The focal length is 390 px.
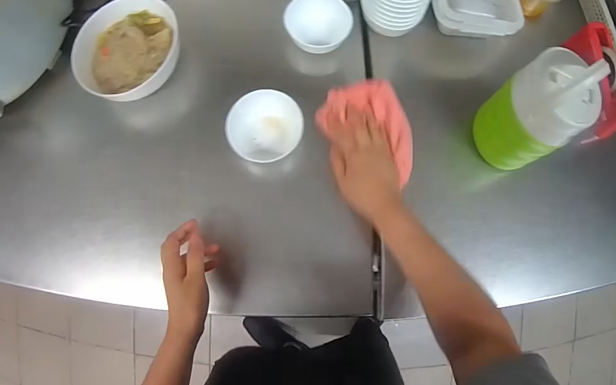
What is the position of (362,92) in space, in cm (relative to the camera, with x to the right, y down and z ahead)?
(8.6, -15.4, 59.6)

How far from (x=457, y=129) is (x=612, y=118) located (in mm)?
337

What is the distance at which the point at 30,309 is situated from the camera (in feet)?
4.516

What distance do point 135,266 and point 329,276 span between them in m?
0.292

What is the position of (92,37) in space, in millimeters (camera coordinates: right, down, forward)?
(-360, -253, 547)

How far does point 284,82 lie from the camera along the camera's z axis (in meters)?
0.644

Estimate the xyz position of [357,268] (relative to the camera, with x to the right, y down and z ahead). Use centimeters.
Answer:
(7.3, 11.1, 56.2)

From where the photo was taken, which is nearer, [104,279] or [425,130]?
[104,279]

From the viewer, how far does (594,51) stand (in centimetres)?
54.5

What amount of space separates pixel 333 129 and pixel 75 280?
1.569 feet

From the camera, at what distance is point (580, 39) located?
57.0cm

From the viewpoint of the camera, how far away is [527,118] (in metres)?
0.432

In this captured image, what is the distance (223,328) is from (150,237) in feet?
3.147

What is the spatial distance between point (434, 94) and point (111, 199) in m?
0.574

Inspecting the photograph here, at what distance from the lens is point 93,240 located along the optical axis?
0.562 metres

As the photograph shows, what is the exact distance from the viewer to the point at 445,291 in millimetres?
432

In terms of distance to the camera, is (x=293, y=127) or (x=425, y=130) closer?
(x=293, y=127)

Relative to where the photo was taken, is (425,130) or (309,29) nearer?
(309,29)

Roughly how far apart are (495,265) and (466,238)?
0.222ft

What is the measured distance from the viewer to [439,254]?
1.522 ft

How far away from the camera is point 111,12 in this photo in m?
0.555
